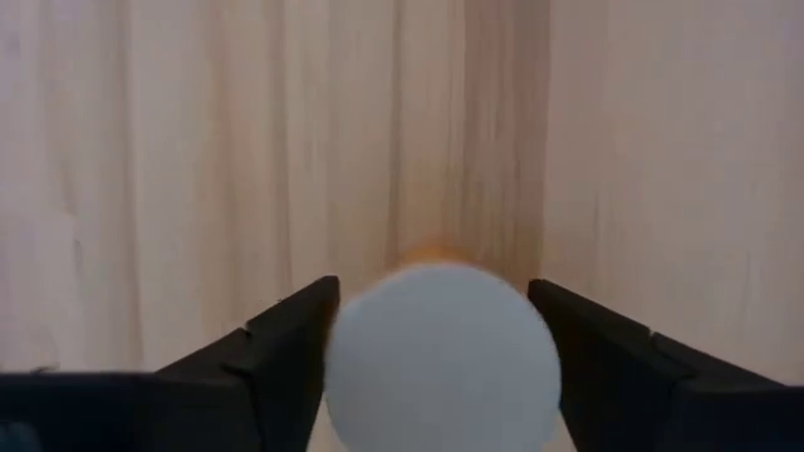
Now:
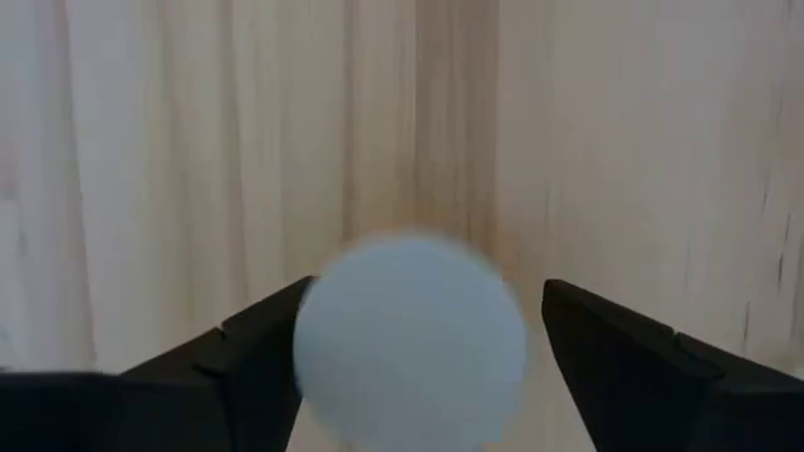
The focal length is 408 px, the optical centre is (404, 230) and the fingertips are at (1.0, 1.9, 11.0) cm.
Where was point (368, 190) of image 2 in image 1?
[414, 191]
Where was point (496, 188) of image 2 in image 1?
[544, 192]
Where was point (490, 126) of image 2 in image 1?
[538, 131]
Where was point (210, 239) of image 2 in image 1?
[255, 237]
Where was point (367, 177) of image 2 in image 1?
[413, 179]
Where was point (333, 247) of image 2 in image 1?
[377, 246]
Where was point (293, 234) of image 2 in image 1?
[337, 232]
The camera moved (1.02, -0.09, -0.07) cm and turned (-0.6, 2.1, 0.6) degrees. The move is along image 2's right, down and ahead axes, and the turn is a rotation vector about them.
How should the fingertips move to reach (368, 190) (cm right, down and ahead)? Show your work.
Match in image 1: (414, 191)
Lens distortion: small
Corrected for the turn = (414, 191) rotated by (0.6, -2.1, -0.6) degrees = (399, 187)
Shift in x = 399 - 368 = 31 px
Pixels from centre = 399 - 404 = -5 px
Depth = (focal length · move right - pixels from centre · move ahead) / shift = (408 · 1.02 - (-5) · (-0.07)) / 31 = (416.16 - 0.35) / 31 = 415.81 / 31 = 13.4 cm
Right of the camera = (x - centre x) · depth / focal length = (368 - 404) · 13.4 / 408 = -1.2 cm
Down from the camera = (y - centre y) · depth / focal length = (190 - 230) · 13.4 / 408 = -1.3 cm
Offset = (right, down, depth) - fingertips = (-1.2, -1.3, 13.4) - (1.0, 1.9, 11.0) = (-2.2, -3.2, 2.4) cm
If I closed now, would that point be between the fingertips? no
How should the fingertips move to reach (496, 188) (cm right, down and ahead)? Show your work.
Match in image 1: (544, 192)
Lens distortion: small
Corrected for the turn = (544, 192) rotated by (0.6, -2.1, -0.6) degrees = (527, 187)
Shift in x = 527 - 496 = 31 px
Pixels from centre = 527 - 404 = 123 px
Depth = (focal length · move right - pixels from centre · move ahead) / shift = (408 · 1.02 - 123 · (-0.07)) / 31 = (416.16 - (-8.61)) / 31 = 424.77 / 31 = 13.7 cm
Right of the camera = (x - centre x) · depth / focal length = (496 - 404) · 13.7 / 408 = 3.1 cm
Down from the camera = (y - centre y) · depth / focal length = (188 - 230) · 13.7 / 408 = -1.4 cm
Offset = (right, down, depth) - fingertips = (3.1, -1.4, 13.7) - (1.0, 1.9, 11.0) = (2.1, -3.3, 2.7) cm
If I closed now, would that point be between the fingertips? no
